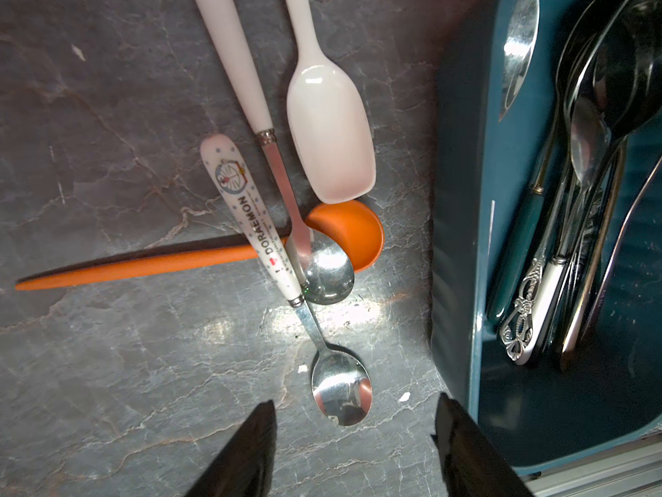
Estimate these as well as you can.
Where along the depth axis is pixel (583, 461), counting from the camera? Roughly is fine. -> 0.28 meters from the camera.
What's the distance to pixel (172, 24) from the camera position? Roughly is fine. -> Somewhere near 0.14 meters.
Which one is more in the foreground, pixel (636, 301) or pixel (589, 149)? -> Pixel (589, 149) is in front.
